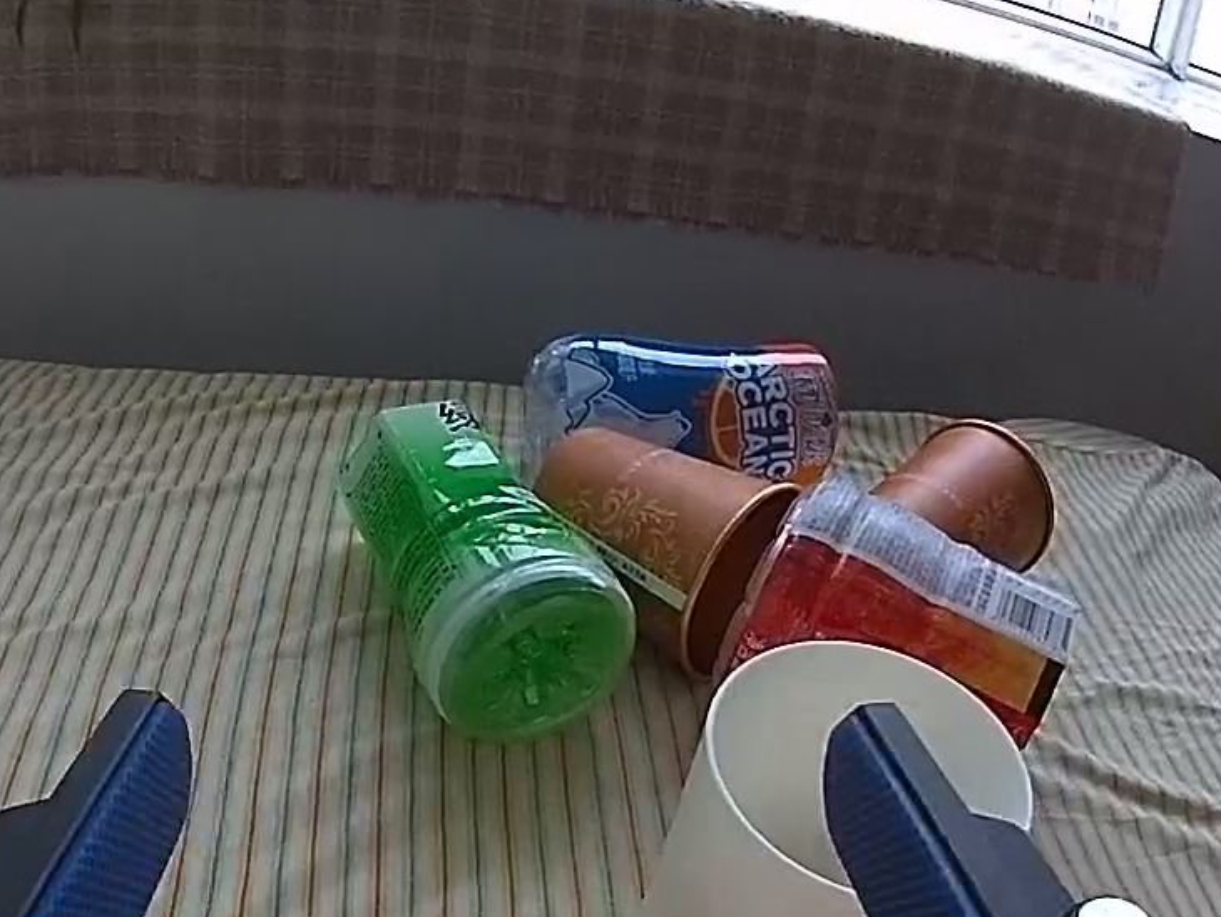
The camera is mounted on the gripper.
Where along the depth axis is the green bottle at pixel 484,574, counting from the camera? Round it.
29 cm
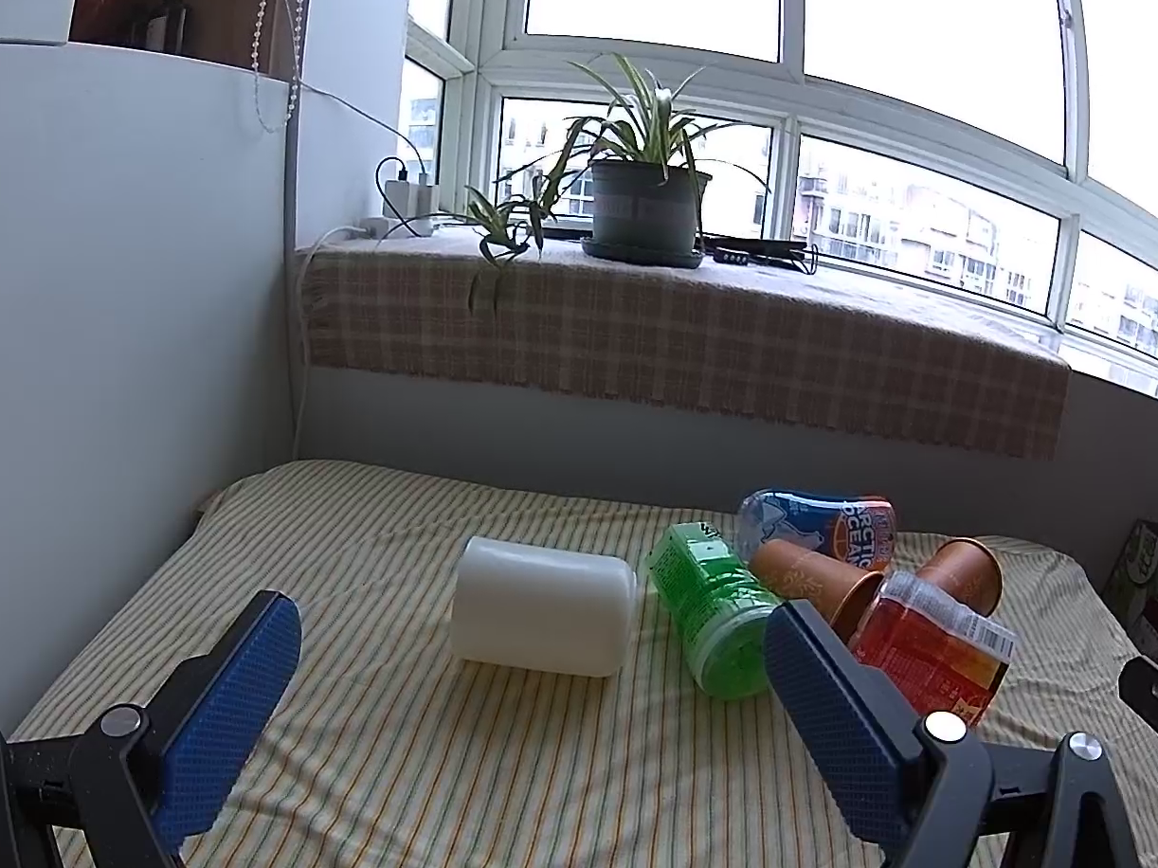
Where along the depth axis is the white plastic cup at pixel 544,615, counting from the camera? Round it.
30 cm
